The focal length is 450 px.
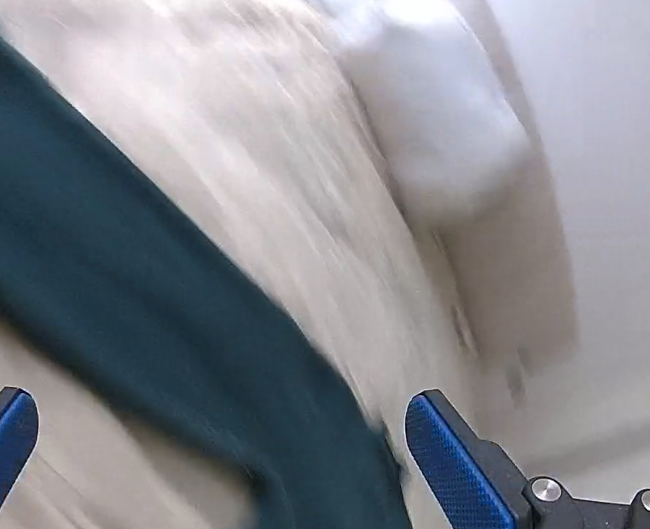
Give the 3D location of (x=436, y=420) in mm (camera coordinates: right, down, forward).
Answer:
(28, 36, 101)

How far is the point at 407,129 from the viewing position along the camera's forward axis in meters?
1.143

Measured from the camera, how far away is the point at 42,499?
0.429 feet

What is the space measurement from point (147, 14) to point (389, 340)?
527mm

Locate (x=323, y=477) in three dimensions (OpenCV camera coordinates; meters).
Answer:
(0.005, 0.176, 0.346)

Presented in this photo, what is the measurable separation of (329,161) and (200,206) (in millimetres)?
342

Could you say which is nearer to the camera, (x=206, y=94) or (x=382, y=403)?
(x=206, y=94)

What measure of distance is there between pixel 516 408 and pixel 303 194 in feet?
8.043

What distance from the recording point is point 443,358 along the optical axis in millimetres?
1057

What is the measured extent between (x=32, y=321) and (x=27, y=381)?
0.025 meters

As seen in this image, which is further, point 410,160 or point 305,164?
point 410,160

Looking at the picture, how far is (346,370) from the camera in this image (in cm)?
45.9

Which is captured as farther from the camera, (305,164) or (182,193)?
(305,164)

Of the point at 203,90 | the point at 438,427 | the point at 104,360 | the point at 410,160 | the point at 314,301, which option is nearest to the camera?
the point at 438,427

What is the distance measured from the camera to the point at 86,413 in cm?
16.5

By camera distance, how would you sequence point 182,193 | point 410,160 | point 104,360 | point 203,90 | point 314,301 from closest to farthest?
point 104,360 → point 182,193 → point 203,90 → point 314,301 → point 410,160

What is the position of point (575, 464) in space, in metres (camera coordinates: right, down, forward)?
(1.449, 1.062, 2.024)

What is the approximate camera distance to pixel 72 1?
212 millimetres

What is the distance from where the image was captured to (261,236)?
0.354 m

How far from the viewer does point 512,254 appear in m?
2.001

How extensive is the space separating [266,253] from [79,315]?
7.57 inches

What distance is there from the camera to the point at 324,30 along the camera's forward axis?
2.930 feet

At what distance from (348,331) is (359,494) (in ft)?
0.585
